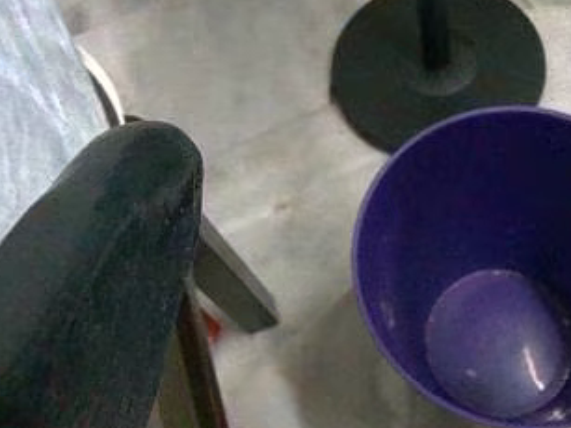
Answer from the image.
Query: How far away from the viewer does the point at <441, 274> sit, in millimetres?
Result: 829 mm
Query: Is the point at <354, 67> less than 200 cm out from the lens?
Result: Yes
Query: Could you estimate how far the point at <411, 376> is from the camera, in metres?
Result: 0.559 m
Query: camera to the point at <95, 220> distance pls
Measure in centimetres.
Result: 7.5 cm
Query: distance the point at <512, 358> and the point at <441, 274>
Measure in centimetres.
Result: 11.6 cm
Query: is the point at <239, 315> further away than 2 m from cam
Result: No
